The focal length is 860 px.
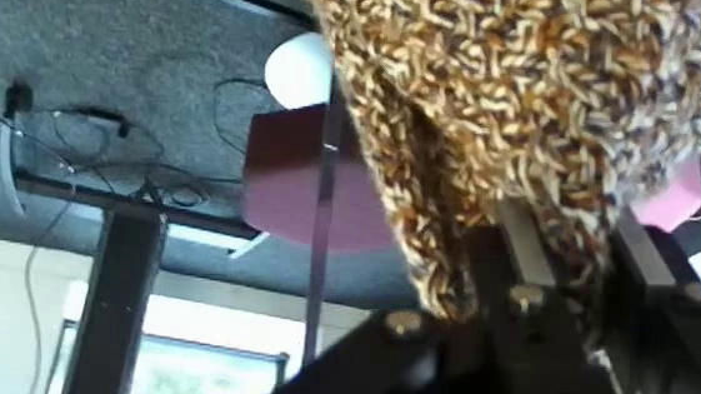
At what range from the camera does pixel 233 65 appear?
2240mm

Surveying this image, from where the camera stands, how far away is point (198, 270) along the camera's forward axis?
3460mm

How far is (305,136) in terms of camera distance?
1.913m

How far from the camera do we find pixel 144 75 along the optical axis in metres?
2.311

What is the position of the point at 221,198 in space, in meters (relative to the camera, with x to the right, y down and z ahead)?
(-0.426, 0.001, 2.890)

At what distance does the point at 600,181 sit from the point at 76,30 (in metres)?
2.174

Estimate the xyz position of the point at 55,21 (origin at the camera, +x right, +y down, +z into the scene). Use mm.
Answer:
(-724, -434, 2132)

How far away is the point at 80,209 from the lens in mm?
3015

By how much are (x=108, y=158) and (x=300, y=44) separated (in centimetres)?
90.9

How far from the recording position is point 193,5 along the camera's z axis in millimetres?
2050

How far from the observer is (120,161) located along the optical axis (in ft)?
8.955

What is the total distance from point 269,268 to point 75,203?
871 millimetres

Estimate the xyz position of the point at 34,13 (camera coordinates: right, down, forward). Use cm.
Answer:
(-76.7, -45.0, 210.9)

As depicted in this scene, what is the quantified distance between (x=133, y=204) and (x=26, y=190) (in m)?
0.320

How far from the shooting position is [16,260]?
3353 mm

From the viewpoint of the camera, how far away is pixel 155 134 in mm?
2568

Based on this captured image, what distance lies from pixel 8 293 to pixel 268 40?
1.754 m
